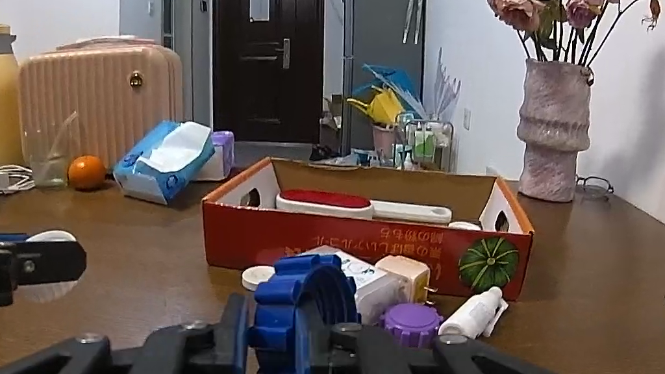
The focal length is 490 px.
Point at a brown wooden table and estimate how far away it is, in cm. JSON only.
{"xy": [612, 261], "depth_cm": 49.4}
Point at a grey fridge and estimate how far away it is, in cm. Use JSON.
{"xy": [381, 34], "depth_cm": 315.5}
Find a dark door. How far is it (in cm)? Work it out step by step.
Position in the image: (268, 47)
Edge pixels: (215, 45), (323, 45)
Apparent size = 323 - 215 = 108 px
Real size ≈ 116.1 cm
Depth = focal length · real size / apparent size = 490 · 116.1 / 108 = 526.8 cm
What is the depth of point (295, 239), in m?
0.465
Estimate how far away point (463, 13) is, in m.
2.104
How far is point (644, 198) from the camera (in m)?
0.694
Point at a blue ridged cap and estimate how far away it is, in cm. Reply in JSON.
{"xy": [277, 326], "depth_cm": 11.9}
